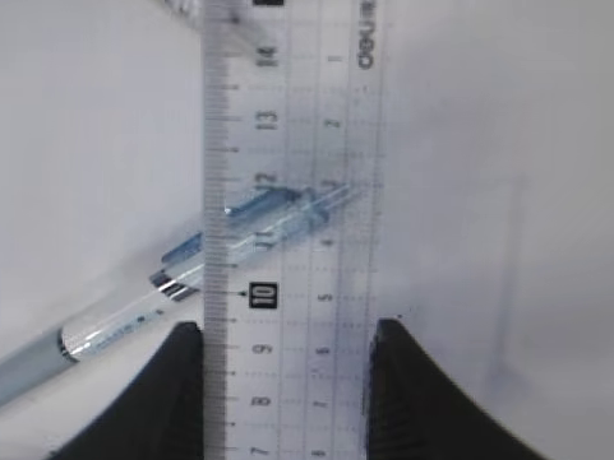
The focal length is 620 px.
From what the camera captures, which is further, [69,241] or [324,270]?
[69,241]

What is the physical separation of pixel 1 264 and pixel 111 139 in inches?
2.01

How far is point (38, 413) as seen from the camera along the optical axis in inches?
7.68

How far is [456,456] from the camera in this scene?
0.075 m

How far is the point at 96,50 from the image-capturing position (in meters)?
0.177

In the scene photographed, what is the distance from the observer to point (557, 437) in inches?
7.61

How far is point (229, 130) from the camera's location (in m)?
0.107

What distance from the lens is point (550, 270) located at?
0.608 feet

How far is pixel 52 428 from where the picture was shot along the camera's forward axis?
19.6cm

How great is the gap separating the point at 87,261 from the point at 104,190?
0.022 m

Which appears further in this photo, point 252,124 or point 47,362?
point 47,362

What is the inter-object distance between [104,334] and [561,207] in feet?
0.446

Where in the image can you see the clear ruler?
(287,181)

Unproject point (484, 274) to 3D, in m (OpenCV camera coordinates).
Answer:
(0.052, 0.013, 0.186)

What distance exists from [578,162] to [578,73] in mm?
25

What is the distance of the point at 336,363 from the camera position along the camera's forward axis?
0.399 ft

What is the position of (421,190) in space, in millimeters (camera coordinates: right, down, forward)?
(33, -12, 182)

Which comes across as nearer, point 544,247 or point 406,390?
point 406,390
